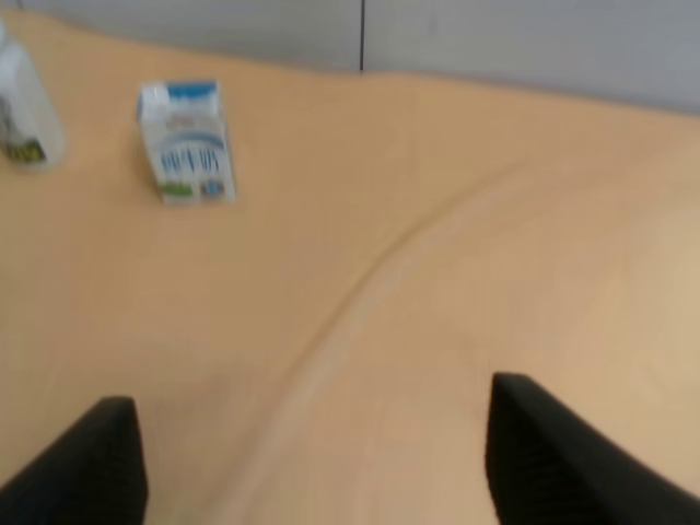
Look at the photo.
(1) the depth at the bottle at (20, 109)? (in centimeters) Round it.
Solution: 55 cm
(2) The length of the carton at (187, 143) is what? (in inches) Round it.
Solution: 4 in
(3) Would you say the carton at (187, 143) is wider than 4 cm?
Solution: yep
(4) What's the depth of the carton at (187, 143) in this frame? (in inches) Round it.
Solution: 21 in
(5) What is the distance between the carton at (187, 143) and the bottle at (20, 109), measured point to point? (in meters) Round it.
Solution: 0.15 m
